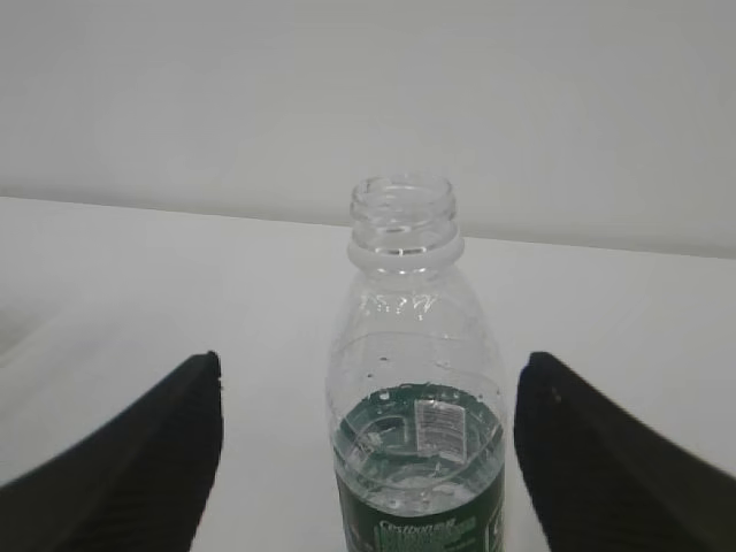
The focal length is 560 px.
how far left right up down to get on the bottle at (418, 408) Answer: right by 18 millimeters, down by 52 millimeters
What is the depth gap between the gripper fingertips and the bottle at (418, 408), along the approach direction only? Answer: approx. 50 millimeters
